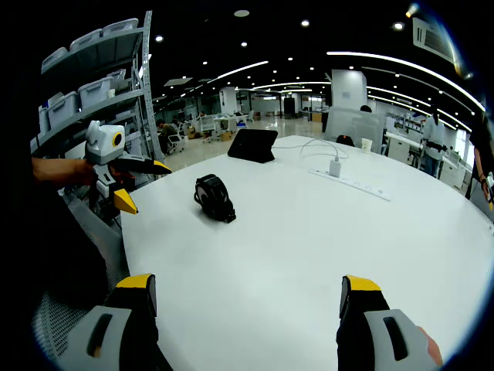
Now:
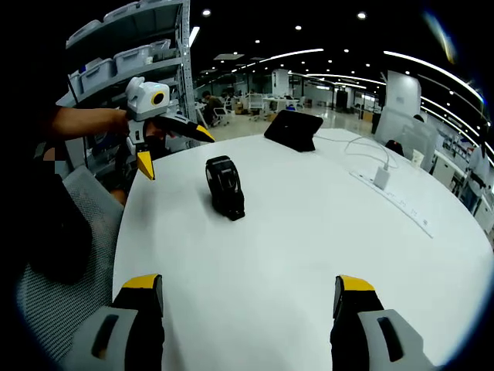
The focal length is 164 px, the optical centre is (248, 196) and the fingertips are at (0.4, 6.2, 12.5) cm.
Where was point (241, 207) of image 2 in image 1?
[232, 211]
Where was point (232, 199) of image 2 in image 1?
[224, 206]
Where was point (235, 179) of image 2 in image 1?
[224, 190]
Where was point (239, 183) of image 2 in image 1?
[227, 193]
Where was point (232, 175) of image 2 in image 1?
[222, 187]
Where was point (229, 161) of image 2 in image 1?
[216, 177]
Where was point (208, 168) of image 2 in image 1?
[199, 186]
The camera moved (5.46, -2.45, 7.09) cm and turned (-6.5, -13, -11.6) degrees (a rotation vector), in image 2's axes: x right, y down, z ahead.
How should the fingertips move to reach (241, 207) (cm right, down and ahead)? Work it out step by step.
In image 1: (232, 211)
Lens distortion: small
Corrected for the turn = (232, 211) rotated by (6.5, 13, 11.6) degrees = (268, 193)
Parallax in x = 268 - 241 = 27 px
Pixels from centre = 268 - 248 = 20 px
Depth = (focal length * move right - pixels from centre * move ahead) / parallax = (164 * 5.46 - 20 * 7.09) / 27 = (895.44 - 141.8) / 27 = 753.64 / 27 = 27.9 cm
Right of the camera = (x - centre x) * depth / focal length = (241 - 248) * 27.9 / 164 = -1.2 cm
Down from the camera = (y - centre y) * depth / focal length = (207 - 196) * 27.9 / 164 = 1.9 cm
From the fingertips = (right, down, depth) - fingertips = (-1.2, 1.9, 27.9) - (0.4, 6.2, 12.5) = (-1.6, -4.3, 15.4) cm
If I closed now, would that point be between the fingertips? no
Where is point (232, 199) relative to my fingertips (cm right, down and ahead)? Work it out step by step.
In image 1: (224, 206)
Lens distortion: small
Corrected for the turn = (224, 206) rotated by (6.5, 13, 11.6) degrees = (262, 186)
Parallax in x = 262 - 232 = 30 px
Pixels from centre = 262 - 248 = 14 px
Depth = (focal length * move right - pixels from centre * move ahead) / parallax = (164 * 5.46 - 14 * 7.09) / 30 = (895.44 - 99.26) / 30 = 796.18 / 30 = 26.5 cm
Right of the camera = (x - centre x) * depth / focal length = (232 - 248) * 26.5 / 164 = -2.6 cm
Down from the camera = (y - centre y) * depth / focal length = (199 - 196) * 26.5 / 164 = 0.5 cm
From the fingertips = (right, down, depth) - fingertips = (-2.6, 0.5, 26.5) - (0.4, 6.2, 12.5) = (-3.0, -5.7, 14.0) cm
If I closed now, would that point be between the fingertips? no
